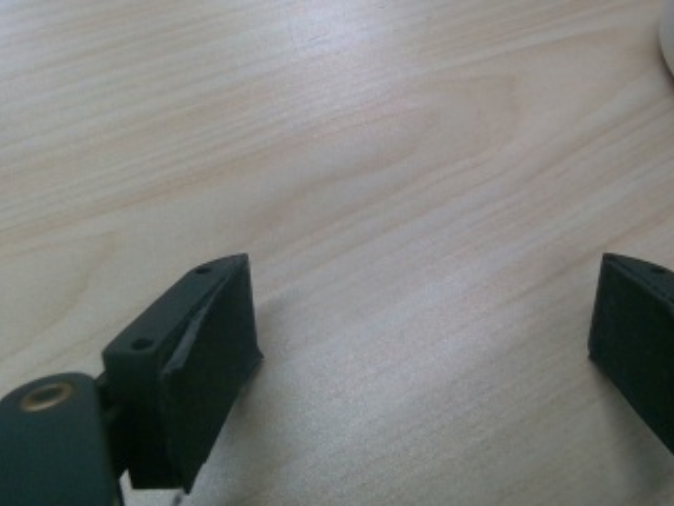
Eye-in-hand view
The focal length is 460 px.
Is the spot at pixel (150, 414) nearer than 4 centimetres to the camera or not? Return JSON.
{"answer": false}
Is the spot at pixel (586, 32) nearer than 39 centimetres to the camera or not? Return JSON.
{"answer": true}
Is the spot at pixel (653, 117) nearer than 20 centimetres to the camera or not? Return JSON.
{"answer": true}
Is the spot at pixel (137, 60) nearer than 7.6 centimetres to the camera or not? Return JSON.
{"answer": false}
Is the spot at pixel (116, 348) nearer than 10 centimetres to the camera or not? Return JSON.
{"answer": true}
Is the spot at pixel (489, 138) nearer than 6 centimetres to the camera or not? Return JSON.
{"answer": false}
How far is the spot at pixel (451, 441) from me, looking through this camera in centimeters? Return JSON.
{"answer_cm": 10.3}
